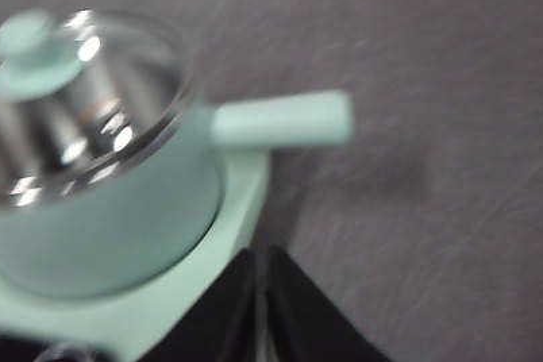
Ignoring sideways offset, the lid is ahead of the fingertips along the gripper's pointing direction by 0.214m.
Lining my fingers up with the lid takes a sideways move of 0.105m to the left.
